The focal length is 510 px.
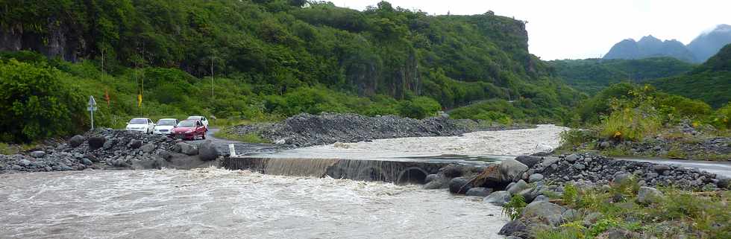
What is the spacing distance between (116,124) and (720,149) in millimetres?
34383

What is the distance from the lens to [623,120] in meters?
22.0

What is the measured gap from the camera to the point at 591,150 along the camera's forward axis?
22.0 meters

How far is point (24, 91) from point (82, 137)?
11.8 feet

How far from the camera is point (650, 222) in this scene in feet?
27.7

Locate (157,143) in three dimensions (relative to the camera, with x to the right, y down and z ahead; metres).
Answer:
(-10.24, 1.17, 25.20)

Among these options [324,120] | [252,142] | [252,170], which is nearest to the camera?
[252,170]

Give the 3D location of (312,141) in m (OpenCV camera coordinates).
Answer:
(-3.65, 1.53, 35.12)

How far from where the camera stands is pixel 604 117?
2298 centimetres

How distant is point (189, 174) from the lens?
67.6 feet

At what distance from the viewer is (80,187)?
17.0m

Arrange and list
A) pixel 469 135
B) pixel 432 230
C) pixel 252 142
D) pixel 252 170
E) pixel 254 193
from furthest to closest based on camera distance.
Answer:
pixel 469 135
pixel 252 142
pixel 252 170
pixel 254 193
pixel 432 230

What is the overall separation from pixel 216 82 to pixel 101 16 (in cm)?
1566

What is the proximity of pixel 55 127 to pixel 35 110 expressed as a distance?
1557 millimetres

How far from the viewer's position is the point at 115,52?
6412 cm

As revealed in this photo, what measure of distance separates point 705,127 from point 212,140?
2652cm

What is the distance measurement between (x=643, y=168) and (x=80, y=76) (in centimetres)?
5341

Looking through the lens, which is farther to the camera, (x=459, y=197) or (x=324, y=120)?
(x=324, y=120)

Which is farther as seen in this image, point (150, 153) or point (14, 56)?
point (14, 56)

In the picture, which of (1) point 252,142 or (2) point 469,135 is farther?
(2) point 469,135

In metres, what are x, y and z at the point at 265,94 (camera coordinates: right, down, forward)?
(-13.88, -3.43, 71.50)

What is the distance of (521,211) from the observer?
10.9 meters

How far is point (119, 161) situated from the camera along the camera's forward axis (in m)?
23.0
